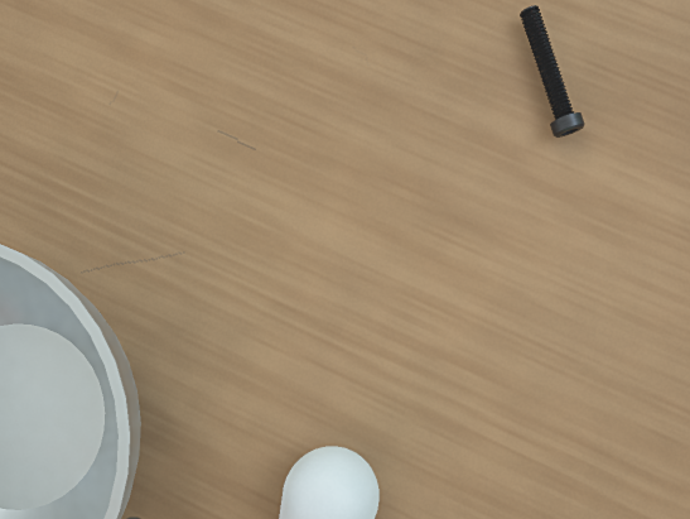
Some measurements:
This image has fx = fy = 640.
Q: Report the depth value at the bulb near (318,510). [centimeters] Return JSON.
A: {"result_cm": 16.7}
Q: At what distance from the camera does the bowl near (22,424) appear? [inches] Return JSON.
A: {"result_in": 8.1}
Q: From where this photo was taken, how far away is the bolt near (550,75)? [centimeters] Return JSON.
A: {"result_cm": 18.3}
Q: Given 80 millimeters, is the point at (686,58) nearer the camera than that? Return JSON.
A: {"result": false}
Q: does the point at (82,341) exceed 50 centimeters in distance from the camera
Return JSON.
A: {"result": false}
